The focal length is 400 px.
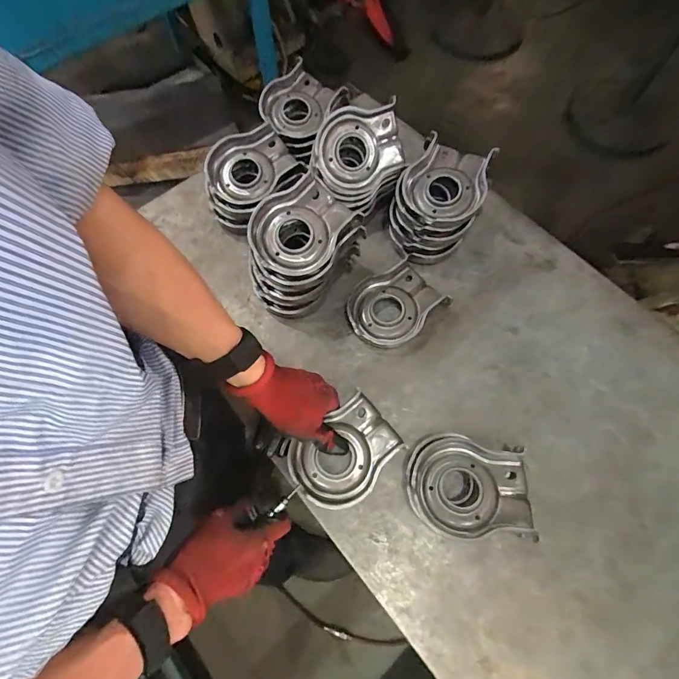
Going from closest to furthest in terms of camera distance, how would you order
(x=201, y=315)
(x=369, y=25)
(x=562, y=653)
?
1. (x=201, y=315)
2. (x=562, y=653)
3. (x=369, y=25)

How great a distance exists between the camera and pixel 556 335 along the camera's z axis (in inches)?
20.76

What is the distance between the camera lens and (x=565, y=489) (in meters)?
0.462

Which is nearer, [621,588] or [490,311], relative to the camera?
[621,588]

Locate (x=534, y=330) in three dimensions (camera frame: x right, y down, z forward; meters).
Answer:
(0.262, -0.012, 0.532)

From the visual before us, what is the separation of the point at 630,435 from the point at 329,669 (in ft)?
3.237

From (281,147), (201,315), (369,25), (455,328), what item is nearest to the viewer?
(201,315)

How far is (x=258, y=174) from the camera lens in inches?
22.28

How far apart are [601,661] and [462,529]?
7.22 inches

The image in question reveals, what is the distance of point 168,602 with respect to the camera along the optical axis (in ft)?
1.127

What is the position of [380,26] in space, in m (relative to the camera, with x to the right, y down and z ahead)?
(0.210, -1.615, 2.044)

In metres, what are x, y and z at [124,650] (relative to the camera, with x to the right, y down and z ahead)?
(-0.168, 0.244, 0.310)

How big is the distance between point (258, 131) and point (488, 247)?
0.377 m

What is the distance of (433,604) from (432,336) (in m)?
0.302

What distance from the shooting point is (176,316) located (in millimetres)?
310

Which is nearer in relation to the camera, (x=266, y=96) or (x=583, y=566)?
(x=583, y=566)

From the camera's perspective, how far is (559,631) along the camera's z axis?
404 millimetres

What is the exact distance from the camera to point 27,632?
209mm

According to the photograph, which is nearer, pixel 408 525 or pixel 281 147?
pixel 408 525

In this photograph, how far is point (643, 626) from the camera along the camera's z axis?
1.330 ft

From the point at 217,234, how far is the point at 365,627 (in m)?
1.027

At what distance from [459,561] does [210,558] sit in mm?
257

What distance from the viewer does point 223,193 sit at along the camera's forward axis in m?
0.562
